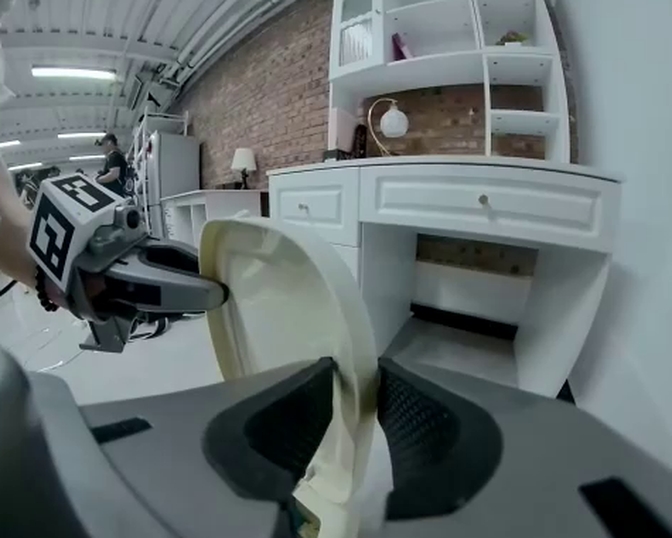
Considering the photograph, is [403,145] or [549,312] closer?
[549,312]

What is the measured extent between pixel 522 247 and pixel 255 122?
7.273ft

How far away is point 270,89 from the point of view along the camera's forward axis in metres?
1.463

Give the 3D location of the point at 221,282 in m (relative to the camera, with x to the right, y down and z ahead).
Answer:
(-0.100, 0.012, 0.178)

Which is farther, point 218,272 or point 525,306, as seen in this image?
point 525,306

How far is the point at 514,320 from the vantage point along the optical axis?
2.853ft

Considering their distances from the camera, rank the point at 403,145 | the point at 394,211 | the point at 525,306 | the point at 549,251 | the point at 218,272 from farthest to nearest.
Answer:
the point at 403,145 > the point at 525,306 > the point at 549,251 > the point at 394,211 > the point at 218,272

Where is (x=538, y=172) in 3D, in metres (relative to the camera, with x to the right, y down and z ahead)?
(0.393, -0.187, 0.288)

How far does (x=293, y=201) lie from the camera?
2.282 feet

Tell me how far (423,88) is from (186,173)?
8.824ft

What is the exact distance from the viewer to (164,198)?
179.6cm

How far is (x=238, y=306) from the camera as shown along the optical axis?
0.172 m

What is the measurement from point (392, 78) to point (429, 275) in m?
1.029

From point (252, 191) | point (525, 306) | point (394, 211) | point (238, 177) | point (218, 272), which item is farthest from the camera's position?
point (238, 177)

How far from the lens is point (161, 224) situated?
2147mm

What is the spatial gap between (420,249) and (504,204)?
0.781 m

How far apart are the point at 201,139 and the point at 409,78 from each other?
107.22 inches

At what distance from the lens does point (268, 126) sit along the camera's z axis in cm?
157.5

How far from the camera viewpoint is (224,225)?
152mm

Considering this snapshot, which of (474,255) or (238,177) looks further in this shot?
(238,177)

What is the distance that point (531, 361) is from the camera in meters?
0.576

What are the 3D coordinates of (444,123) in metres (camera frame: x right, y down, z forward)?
(0.545, -0.740, 0.869)

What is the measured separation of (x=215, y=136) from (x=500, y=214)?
9.302 feet
